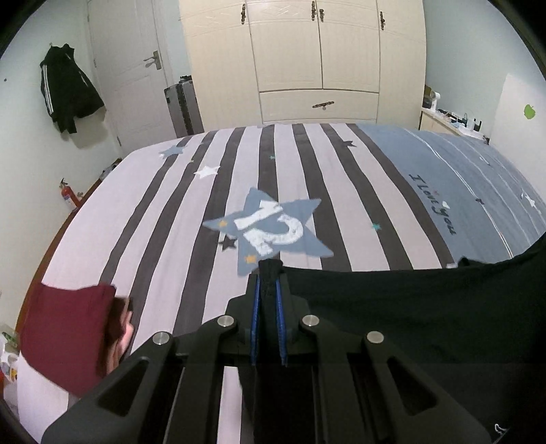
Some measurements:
How far is the cream wardrobe at column 307, row 61 from me, looking through this camera in millimetres? Format: JSON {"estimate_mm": 940}
Do you see a black garment anywhere? Format: JSON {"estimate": true}
Locate a door and estimate the distance from the camera (millimetres). Format: JSON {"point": [129, 68], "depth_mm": 1203}
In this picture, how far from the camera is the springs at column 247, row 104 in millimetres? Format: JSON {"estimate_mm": null}
Give a pixel on the bed, and its distance along the optical axis in millimetres. Format: JSON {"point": [307, 191], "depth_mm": 403}
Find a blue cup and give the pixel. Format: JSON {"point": null}
